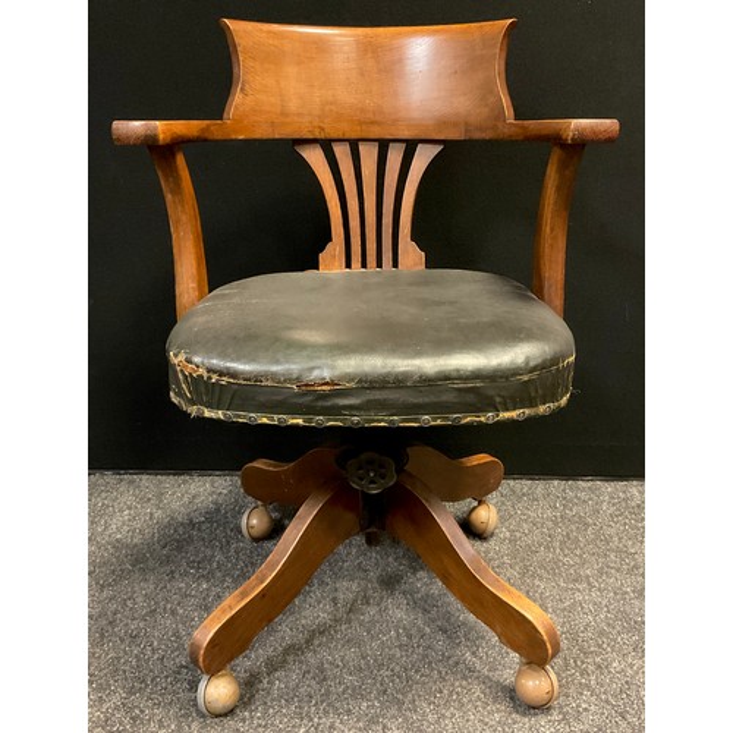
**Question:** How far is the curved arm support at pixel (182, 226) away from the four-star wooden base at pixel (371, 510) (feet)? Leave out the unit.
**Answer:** 1.5

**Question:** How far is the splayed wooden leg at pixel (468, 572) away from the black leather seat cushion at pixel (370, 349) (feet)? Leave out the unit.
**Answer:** 1.2

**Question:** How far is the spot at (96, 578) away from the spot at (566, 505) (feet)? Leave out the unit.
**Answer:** 2.5

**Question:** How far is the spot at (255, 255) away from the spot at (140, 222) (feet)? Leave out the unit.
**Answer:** 0.7

